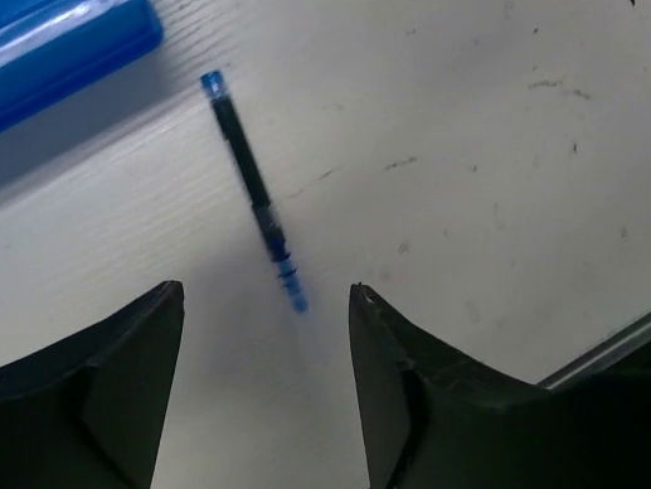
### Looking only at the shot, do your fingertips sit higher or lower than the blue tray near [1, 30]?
Lower

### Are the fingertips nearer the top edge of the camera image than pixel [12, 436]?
Yes

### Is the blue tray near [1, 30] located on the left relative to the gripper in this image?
Yes

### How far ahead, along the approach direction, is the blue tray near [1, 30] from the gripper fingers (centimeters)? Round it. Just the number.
3

